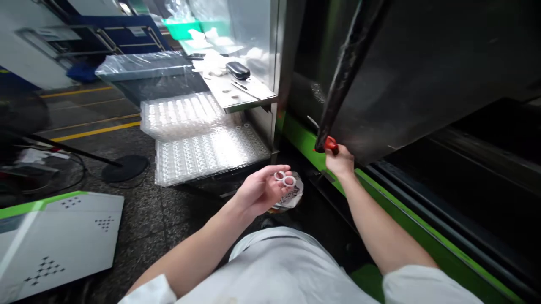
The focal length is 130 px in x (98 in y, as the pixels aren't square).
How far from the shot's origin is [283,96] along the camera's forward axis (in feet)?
1.202

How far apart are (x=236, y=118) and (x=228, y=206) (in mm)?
701

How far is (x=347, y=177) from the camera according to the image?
0.324m

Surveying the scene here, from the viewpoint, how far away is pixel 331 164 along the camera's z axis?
1.172ft

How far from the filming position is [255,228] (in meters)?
1.156

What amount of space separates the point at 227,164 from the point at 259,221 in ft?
3.155

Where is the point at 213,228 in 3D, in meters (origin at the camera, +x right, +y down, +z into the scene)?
(-0.084, 0.151, 0.201)

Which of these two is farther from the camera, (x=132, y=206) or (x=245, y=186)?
(x=132, y=206)

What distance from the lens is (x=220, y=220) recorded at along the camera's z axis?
0.203 meters

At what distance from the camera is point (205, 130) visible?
2.444 ft

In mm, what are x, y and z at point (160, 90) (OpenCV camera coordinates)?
(-623, -476, 759)

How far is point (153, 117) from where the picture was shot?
2.219 feet

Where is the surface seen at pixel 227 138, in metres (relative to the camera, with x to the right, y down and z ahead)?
(-0.220, -0.106, 0.712)

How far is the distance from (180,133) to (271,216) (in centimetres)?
115.6

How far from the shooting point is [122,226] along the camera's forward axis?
1175 mm

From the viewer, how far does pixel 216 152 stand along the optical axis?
0.659 m

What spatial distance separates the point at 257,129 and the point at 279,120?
243 mm

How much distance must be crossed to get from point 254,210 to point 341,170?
0.251 m

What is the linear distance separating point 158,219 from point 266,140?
142.0 cm
